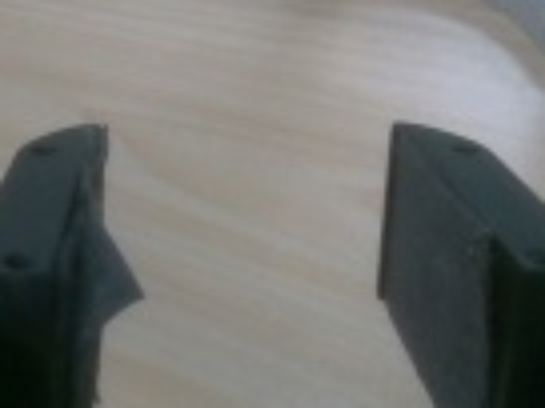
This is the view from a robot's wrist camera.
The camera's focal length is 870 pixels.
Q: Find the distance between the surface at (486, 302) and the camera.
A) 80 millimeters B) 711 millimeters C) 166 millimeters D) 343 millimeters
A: A
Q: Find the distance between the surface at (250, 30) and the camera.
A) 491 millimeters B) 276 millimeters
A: B
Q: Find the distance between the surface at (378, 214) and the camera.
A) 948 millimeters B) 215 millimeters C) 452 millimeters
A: B
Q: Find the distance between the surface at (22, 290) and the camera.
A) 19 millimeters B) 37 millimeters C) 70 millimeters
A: C
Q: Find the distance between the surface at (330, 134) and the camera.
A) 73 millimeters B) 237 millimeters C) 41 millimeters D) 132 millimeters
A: B
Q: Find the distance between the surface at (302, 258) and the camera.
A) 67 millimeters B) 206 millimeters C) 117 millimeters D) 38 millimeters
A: B
